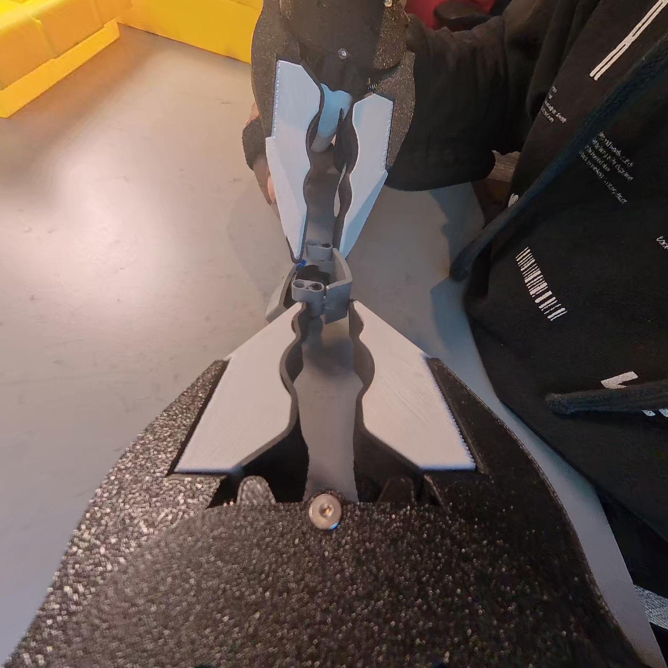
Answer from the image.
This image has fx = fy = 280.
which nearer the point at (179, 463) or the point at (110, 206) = The point at (179, 463).
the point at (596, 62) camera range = 17.5 cm.
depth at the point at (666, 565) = 16.3 cm.
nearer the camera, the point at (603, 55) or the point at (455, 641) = The point at (455, 641).
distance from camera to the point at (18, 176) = 20.1 cm.
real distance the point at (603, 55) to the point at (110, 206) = 34.0 cm.
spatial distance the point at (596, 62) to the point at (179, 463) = 30.3 cm.
